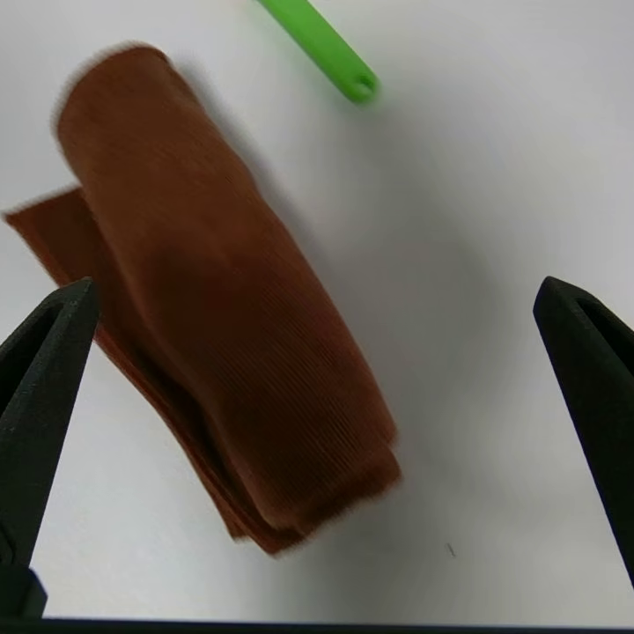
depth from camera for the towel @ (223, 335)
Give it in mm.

approximately 172 millimetres

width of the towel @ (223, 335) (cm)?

approximately 7.6 centimetres

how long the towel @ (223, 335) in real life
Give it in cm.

approximately 16.1 centimetres

